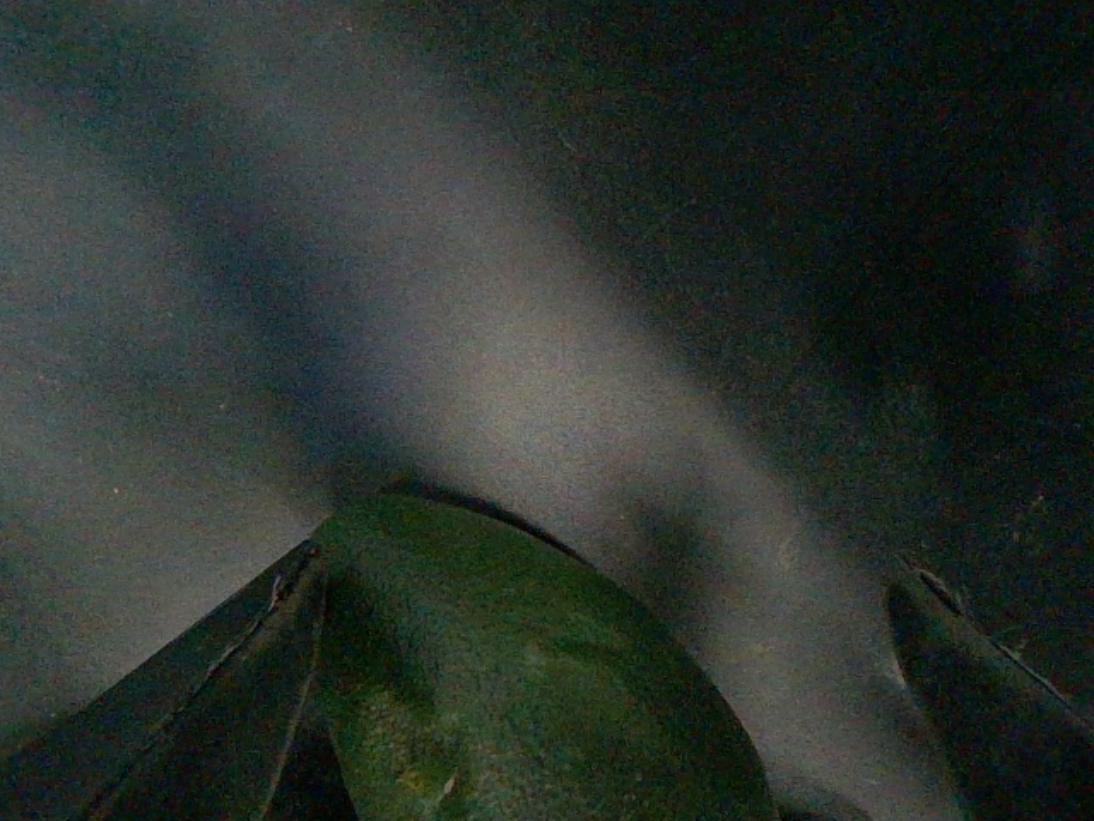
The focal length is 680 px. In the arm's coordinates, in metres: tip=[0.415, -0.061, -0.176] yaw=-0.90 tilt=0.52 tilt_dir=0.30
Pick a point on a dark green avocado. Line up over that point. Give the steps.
Dark green avocado: at (513, 686)
Spot straight below the gripper: (563, 537)
Error right in the picture ≈ -0.014 m
Error up in the picture ≈ -0.010 m
Picture right, in the arm's axes = (cos(yaw), sin(yaw)) = (cos(-0.90), sin(-0.90)) = (0.622, -0.783)
Picture up, in the arm's axes = (-sin(yaw), cos(yaw)) = (0.783, 0.622)
Move = error right × picture right + error up × picture up = -0.014 × (0.622, -0.783) + (-0.010) × (0.783, 0.622) = (-0.017, 0.005) m
Target = tip + move = (0.415, -0.061) + (-0.017, 0.005) = (0.398, -0.056) m
Length of the move = √((-0.017)² + 0.005²) = 0.018 m
Lined up already (within 0.02 m)? 0.018 < 0.02, so yes
